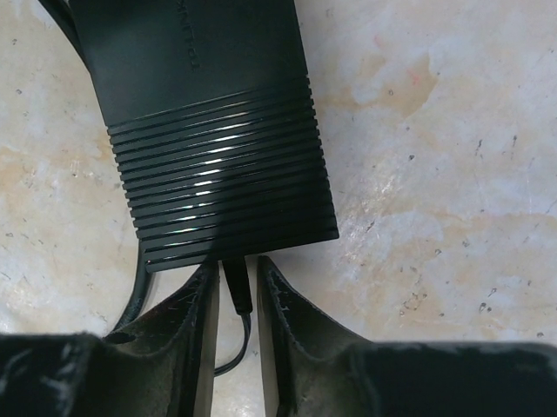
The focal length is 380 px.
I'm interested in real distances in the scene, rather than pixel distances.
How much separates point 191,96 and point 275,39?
3.0 cm

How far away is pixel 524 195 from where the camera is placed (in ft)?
0.464

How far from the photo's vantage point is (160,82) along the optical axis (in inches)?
4.37

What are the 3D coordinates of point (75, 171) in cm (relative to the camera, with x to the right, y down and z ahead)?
(-8.2, -1.5, 14.5)

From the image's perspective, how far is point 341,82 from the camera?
0.135 m

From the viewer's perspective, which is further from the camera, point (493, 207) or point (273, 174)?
point (493, 207)

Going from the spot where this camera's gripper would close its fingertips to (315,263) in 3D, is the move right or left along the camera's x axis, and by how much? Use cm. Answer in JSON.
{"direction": "right", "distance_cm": 3.0}

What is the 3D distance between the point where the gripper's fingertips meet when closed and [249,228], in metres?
0.033

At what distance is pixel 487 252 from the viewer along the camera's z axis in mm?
147

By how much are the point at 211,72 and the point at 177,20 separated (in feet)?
0.058

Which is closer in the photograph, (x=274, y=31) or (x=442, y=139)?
(x=274, y=31)

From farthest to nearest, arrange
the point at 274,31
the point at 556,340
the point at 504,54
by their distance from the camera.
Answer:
the point at 556,340 → the point at 504,54 → the point at 274,31

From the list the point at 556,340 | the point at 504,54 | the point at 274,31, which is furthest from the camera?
the point at 556,340

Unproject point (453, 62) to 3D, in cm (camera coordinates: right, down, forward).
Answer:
(5.9, -5.0, 13.2)

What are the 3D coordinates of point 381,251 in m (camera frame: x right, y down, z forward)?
(0.039, 0.017, 0.148)

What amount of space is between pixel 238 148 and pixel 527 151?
10.2 centimetres

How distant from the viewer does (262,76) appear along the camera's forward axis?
111mm

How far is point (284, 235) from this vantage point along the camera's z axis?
12.0 centimetres

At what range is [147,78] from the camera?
0.111 metres

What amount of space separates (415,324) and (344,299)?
30 millimetres

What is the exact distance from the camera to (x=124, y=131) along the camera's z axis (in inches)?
4.52

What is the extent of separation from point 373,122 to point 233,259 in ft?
0.228

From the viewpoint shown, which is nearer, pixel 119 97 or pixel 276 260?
pixel 119 97

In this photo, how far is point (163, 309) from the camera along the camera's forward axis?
0.088m

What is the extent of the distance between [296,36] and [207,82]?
29mm

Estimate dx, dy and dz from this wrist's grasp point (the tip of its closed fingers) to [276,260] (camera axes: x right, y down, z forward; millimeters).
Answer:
(15, -1, 3)

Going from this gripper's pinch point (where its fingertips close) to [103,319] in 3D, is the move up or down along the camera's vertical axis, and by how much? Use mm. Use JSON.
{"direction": "down", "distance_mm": 28}
